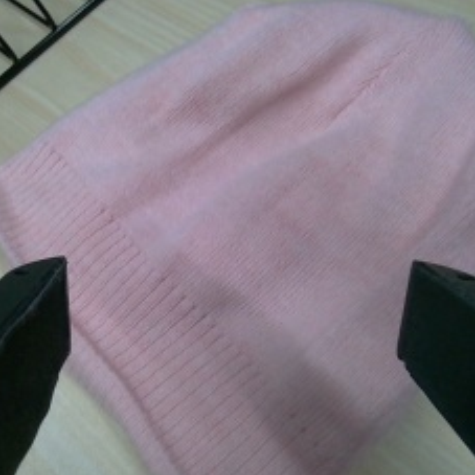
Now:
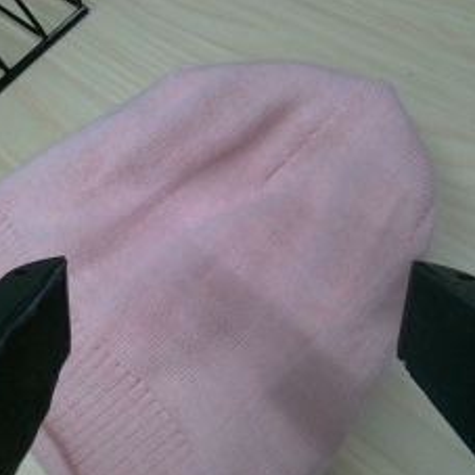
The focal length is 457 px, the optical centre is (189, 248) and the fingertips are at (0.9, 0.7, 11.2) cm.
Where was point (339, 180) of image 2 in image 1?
[414, 111]
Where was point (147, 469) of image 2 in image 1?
[219, 401]
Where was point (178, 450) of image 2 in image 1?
[252, 382]
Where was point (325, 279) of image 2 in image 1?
[405, 205]
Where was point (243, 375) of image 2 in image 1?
[317, 307]
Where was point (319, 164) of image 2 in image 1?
[390, 98]
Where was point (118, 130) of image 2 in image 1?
[182, 66]
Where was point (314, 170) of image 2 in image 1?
[386, 105]
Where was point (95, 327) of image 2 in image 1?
[160, 258]
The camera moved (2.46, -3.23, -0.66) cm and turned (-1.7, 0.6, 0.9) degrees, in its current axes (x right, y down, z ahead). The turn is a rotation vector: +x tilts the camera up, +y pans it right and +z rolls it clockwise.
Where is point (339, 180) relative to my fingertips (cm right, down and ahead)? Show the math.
Match in image 1: (414, 111)
Lens distortion: small
With the camera's turn undone = (414, 111) rotated by (1.7, -0.6, -0.9) degrees = (408, 93)
Shift in y = 93 - 180 = -87 px
Pixels from centre = 93 - 248 = -155 px
Depth = (focal length * move down - pixels from centre * move ahead) / shift = (457 * (-3.23) - (-155) * (-0.66)) / (-87) = (-1476.11 - 102.3) / (-87) = -1578.41 / (-87) = 18.1 cm
Right of the camera = (x - centre x) * depth / focal length = (339 - 189) * 18.1 / 457 = 5.9 cm
Down from the camera = (y - centre y) * depth / focal length = (180 - 248) * 18.1 / 457 = -2.7 cm
Offset = (right, down, depth) - fingertips = (5.9, -2.7, 18.1) - (0.9, 0.7, 11.2) = (5.0, -3.4, 6.9) cm
Between the fingers? no
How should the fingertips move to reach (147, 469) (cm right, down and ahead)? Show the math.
Match in image 1: (219, 401)
Lens distortion: small
With the camera's turn undone = (219, 401) rotated by (1.7, -0.6, -0.9) degrees = (216, 386)
Shift in y = 386 - 469 = -83 px
Pixels from centre = 386 - 248 = 138 px
Depth = (focal length * move down - pixels from centre * move ahead) / shift = (457 * (-3.23) - 138 * (-0.66)) / (-83) = (-1476.11 - (-91.08)) / (-83) = -1385.03 / (-83) = 16.7 cm
Right of the camera = (x - centre x) * depth / focal length = (147 - 189) * 16.7 / 457 = -1.5 cm
Down from the camera = (y - centre y) * depth / focal length = (469 - 248) * 16.7 / 457 = 8.1 cm
Offset = (right, down, depth) - fingertips = (-1.5, 8.1, 16.7) - (0.9, 0.7, 11.2) = (-2.4, 7.4, 5.5) cm
Between the fingers? no
